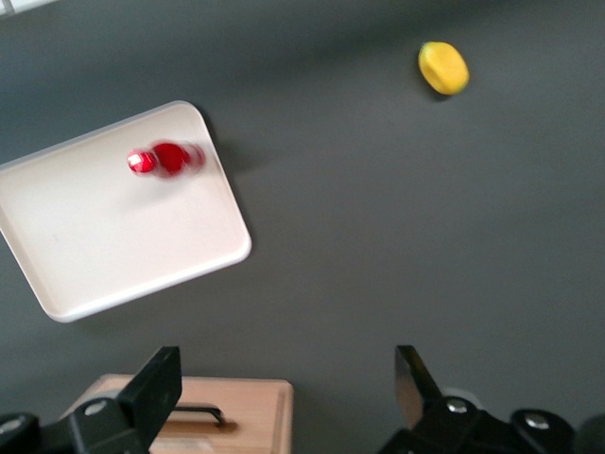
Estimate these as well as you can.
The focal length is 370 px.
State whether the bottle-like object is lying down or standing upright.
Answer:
It appears to be lying down.
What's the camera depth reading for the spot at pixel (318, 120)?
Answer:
22.5 inches
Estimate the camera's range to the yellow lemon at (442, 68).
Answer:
20.5 inches
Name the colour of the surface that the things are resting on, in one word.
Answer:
Grey
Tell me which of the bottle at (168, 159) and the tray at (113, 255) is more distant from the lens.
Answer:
the tray
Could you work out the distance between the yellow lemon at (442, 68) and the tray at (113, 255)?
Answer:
23.2 inches
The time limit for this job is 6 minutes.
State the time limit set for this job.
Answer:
The time limit is 6 minutes.
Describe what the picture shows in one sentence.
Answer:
A white tray holding a small clear and red bottle-like object sits on a dark grey surface, with a yellow lemon to the right, a wooden object with a black handle below, and black gripper parts at the bottom edge.
